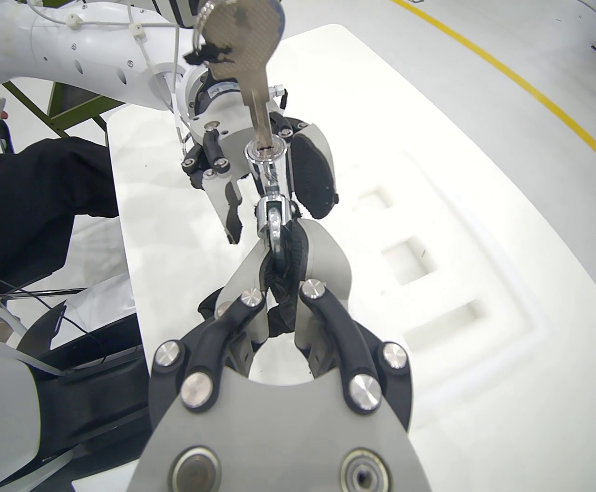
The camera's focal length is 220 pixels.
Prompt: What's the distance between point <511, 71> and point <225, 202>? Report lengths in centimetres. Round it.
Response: Looks like 223 centimetres.

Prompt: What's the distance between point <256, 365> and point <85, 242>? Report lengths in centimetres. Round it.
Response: Looks like 123 centimetres.

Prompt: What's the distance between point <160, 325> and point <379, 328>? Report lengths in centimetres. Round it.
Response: Looks like 29 centimetres.

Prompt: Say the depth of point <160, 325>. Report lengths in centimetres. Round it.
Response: Its depth is about 31 centimetres.

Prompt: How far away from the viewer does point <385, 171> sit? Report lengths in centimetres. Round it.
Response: 32 centimetres.

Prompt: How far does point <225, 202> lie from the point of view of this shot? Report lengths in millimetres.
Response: Close to 151 millimetres.

